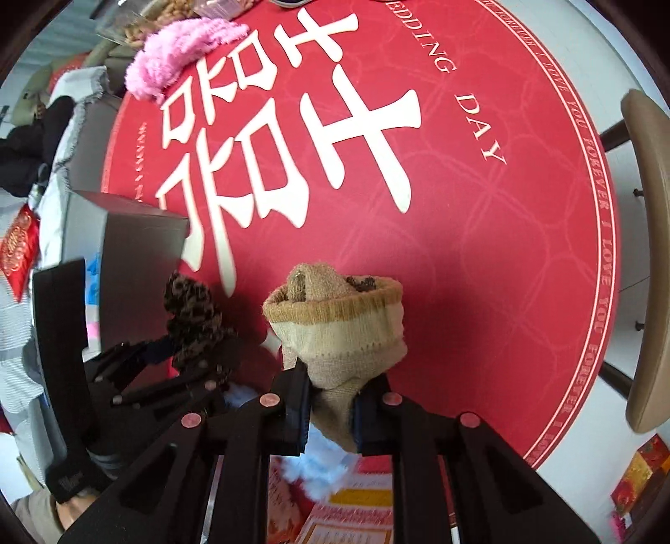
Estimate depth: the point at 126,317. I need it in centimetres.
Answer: 19.3
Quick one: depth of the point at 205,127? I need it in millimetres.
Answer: 223
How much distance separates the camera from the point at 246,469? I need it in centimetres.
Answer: 4.8
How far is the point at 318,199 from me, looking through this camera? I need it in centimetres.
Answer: 19.0
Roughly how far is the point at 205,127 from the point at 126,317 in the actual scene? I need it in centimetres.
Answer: 21.6
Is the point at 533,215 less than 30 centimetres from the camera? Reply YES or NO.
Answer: YES
